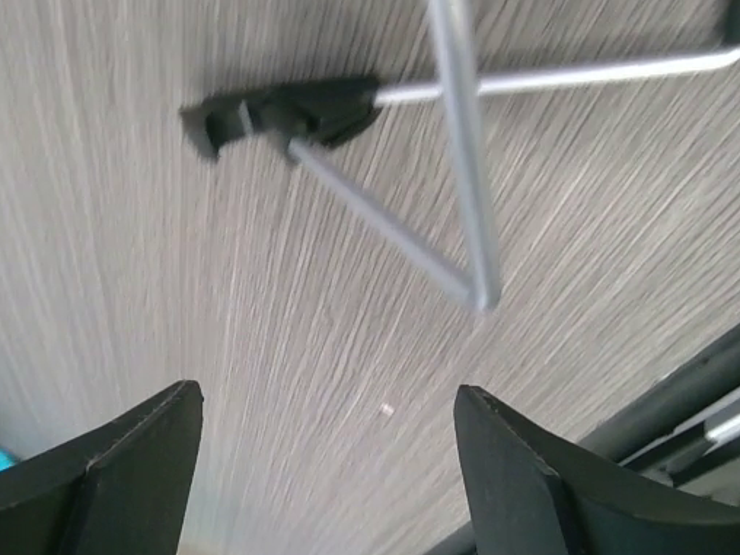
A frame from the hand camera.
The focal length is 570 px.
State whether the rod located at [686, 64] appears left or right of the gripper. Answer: Right
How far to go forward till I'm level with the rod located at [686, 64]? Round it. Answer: 0.08 m
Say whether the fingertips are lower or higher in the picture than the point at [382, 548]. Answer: Higher
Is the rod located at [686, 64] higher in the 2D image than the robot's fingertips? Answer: Yes
